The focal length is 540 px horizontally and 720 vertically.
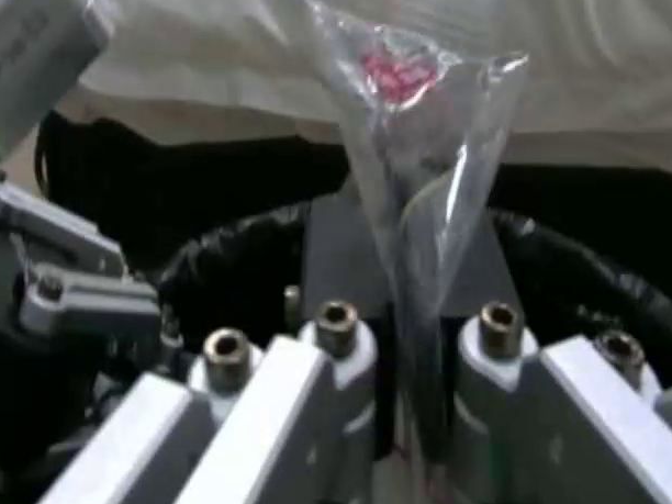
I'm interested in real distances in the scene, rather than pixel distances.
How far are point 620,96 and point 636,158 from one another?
0.060m

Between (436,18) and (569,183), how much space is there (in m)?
0.195

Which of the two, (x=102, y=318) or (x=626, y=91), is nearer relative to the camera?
(x=102, y=318)

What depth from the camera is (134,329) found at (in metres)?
0.175

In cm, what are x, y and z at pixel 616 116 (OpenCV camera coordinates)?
(26.4, -9.5, 48.9)

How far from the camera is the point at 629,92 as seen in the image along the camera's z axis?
18.85 inches

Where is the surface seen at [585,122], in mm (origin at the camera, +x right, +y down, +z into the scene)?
(239, -93, 498)

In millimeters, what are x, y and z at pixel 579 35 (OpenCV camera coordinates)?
(223, -149, 474)

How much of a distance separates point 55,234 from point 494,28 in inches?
16.35

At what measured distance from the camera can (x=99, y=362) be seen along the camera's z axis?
17.1 centimetres

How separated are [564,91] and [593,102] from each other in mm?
27

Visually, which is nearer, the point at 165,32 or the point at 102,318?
the point at 102,318

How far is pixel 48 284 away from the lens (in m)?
0.153

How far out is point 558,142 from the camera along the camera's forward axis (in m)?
0.516

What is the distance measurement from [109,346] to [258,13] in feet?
1.209

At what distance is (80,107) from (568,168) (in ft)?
1.651

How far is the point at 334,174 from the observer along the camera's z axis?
0.580m

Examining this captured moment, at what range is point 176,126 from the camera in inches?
21.41

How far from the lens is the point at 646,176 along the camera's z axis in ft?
1.760

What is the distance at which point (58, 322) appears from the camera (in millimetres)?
155
